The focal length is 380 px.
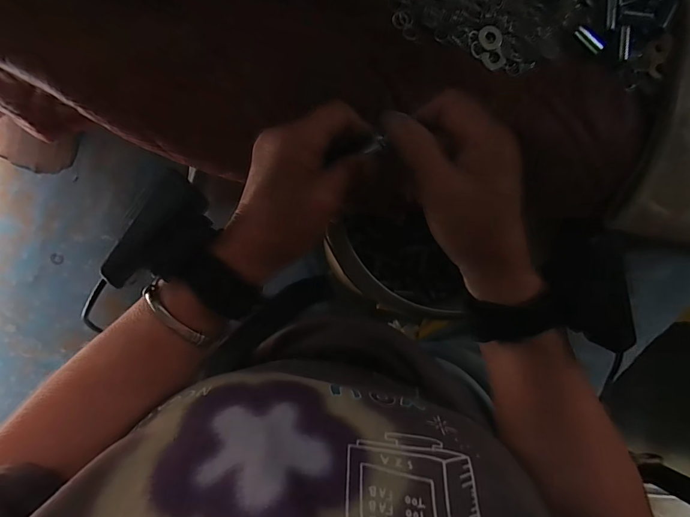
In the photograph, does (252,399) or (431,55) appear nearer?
(252,399)

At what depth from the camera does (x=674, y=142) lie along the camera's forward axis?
0.344 meters

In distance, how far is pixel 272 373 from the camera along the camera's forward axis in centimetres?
23.6

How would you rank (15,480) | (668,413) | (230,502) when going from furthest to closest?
(668,413)
(15,480)
(230,502)

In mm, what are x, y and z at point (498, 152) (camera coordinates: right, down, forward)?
(89, -61, 222)

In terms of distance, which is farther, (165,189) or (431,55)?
(431,55)

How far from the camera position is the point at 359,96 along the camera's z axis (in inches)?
12.64

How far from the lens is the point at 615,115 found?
1.176 ft

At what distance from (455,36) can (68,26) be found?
30.4cm

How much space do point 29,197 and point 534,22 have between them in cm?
87.5

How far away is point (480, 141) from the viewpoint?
0.723 feet

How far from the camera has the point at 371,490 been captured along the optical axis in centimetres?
18.2

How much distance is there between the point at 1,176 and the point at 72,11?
24.87 inches

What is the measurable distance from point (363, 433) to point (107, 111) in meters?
0.304

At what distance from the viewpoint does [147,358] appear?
0.752 ft

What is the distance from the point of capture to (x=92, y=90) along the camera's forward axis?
29.5cm

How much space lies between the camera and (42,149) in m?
0.726

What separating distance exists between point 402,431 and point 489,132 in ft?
0.575

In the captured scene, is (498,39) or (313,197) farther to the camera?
(498,39)

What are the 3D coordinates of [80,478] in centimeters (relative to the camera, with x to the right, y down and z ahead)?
(-11.7, 9.8, 17.0)

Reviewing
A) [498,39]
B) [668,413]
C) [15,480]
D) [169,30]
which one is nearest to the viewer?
[15,480]

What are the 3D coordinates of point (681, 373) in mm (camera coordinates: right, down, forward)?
(802, 276, 917)

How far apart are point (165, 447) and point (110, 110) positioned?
0.259 m
